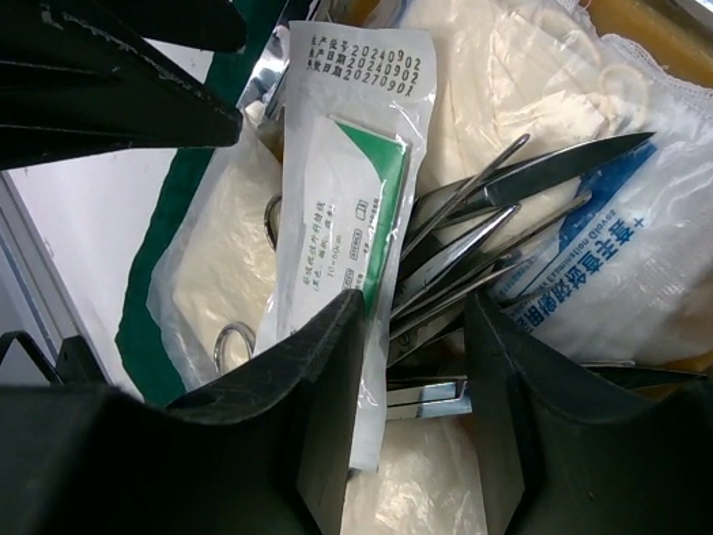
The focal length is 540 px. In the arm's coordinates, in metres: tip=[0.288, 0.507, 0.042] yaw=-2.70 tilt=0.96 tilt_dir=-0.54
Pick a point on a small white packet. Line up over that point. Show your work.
Small white packet: at (361, 85)
Where the gripper would land: (407, 293)
Gap right in the image ≈ -0.015 m
Gap up in the image ≈ 0.058 m
Image right, in the arm's axes = (cos(yaw), sin(yaw)) = (cos(-2.70), sin(-2.70)) = (-0.904, -0.427)
Image up, in the arm's axes = (-sin(yaw), cos(yaw)) = (0.427, -0.904)
Move = gap right * image right + gap up * image up = -0.015 * (-0.904, -0.427) + 0.058 * (0.427, -0.904) = (0.038, -0.046) m
Goal = tip + move = (0.288, 0.507) + (0.038, -0.046) = (0.326, 0.461) m
Distance to move = sqrt(0.038^2 + (-0.046)^2) = 0.060 m
Lined up before the move (within 0.02 m)? 0.060 >= 0.02, so no
